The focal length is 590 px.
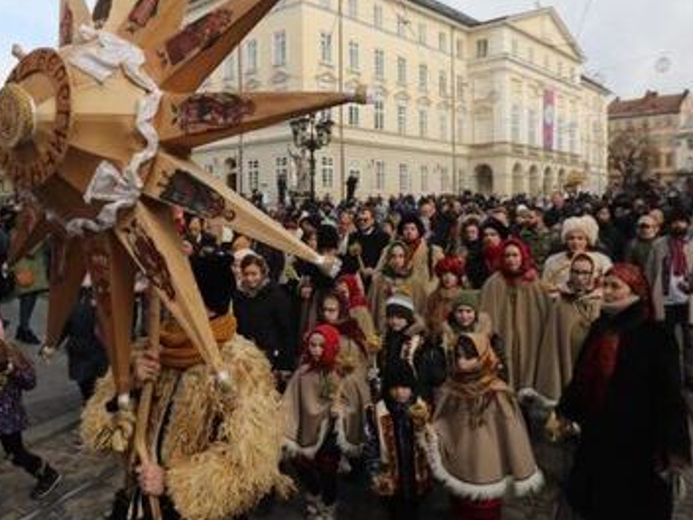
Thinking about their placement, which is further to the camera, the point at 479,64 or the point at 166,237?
the point at 479,64

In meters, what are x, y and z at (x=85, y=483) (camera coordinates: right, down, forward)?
(-2.12, 1.80, 4.81)

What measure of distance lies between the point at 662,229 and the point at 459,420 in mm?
5721

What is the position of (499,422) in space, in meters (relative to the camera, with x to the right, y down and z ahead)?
(0.96, 1.03, 3.89)

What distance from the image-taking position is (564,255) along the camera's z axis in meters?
6.64

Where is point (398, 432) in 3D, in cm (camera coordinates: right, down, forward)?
(33, 109, 388)

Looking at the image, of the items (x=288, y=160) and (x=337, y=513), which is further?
(x=288, y=160)

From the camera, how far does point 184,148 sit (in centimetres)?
203

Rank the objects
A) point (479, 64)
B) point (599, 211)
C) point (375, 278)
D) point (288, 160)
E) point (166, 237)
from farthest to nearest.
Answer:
1. point (479, 64)
2. point (288, 160)
3. point (599, 211)
4. point (375, 278)
5. point (166, 237)

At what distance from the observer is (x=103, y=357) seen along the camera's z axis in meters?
6.04

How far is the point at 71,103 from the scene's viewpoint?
6.07ft

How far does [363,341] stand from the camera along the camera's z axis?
484 cm

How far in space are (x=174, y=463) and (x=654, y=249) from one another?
649 centimetres

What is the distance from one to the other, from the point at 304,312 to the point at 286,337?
2.15 ft

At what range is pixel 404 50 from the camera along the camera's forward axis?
47211 millimetres

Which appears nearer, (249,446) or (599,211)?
(249,446)

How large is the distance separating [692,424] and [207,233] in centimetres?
563

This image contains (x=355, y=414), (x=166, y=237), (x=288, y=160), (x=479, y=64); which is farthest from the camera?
(x=479, y=64)

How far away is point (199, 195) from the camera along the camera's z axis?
6.46 ft

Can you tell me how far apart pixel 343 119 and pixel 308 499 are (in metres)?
37.5

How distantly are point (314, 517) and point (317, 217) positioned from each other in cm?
839

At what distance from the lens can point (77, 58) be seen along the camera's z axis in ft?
6.30

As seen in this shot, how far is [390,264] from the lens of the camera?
6.68 metres
